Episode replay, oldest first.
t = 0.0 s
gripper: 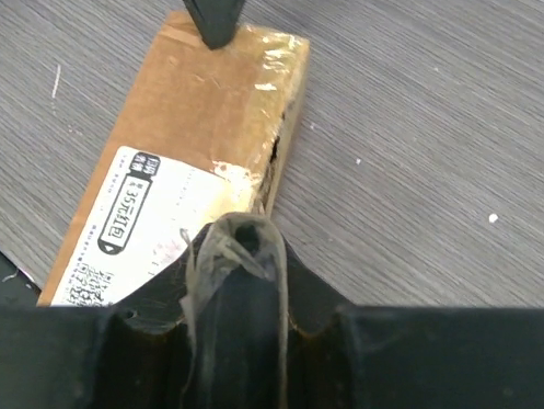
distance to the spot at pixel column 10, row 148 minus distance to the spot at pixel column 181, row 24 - 66 mm
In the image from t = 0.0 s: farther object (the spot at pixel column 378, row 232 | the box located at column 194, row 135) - the spot at pixel column 378, row 232
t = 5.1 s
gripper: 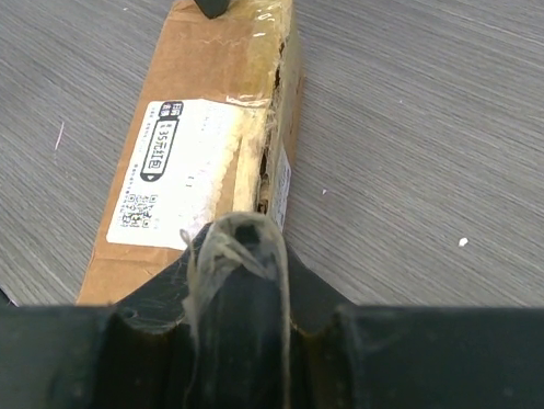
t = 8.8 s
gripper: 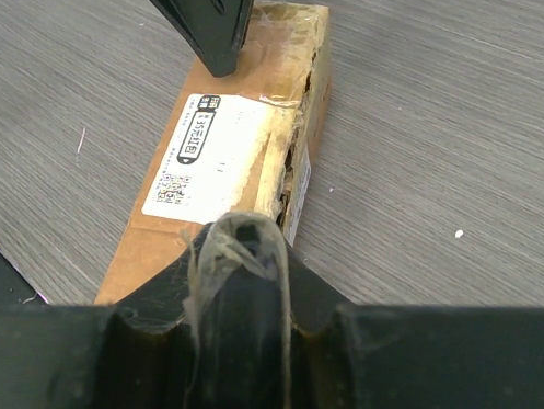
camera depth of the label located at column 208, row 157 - 219 mm
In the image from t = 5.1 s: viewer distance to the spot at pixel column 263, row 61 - 213 mm
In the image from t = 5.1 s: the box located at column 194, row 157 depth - 197 mm
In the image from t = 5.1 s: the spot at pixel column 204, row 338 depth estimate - 71 mm
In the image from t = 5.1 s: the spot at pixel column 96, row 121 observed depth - 310 mm
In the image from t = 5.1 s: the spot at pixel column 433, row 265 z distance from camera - 235 mm
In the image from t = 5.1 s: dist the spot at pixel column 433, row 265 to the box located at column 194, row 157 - 139 mm
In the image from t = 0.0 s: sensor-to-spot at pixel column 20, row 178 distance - 257 mm
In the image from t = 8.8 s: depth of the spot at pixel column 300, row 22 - 246 mm
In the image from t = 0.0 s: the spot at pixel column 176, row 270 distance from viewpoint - 103 mm
